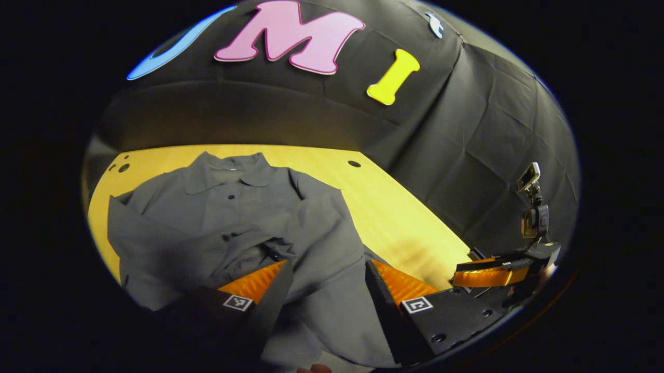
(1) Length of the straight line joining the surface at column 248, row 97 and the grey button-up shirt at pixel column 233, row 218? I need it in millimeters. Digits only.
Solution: 373
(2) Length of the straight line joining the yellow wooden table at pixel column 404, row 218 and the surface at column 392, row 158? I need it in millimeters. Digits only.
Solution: 499
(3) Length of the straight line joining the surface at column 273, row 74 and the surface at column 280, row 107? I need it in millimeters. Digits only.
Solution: 126
